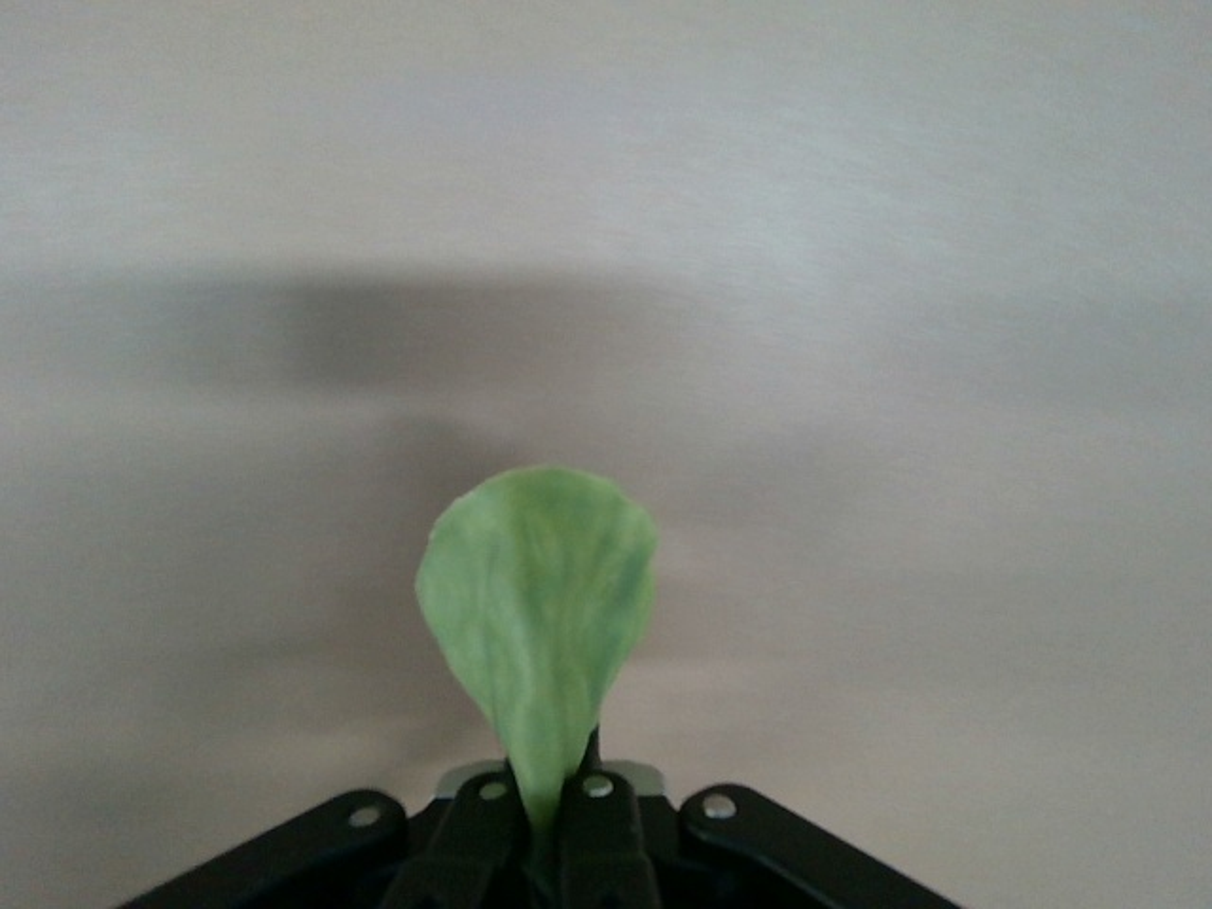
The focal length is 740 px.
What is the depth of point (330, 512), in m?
0.21
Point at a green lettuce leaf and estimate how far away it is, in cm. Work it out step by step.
Location: (536, 572)
Endpoints: (417, 580), (613, 674)
Apparent span = √((613 − 417)² + (674 − 580)²) = 217 px
Actual span ≈ 4.0 cm
Distance = focal length × actual span ÷ apparent span = 740 × 4.0 ÷ 217 = 13.6 cm
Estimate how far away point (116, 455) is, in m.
0.21
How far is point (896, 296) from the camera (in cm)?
20.0
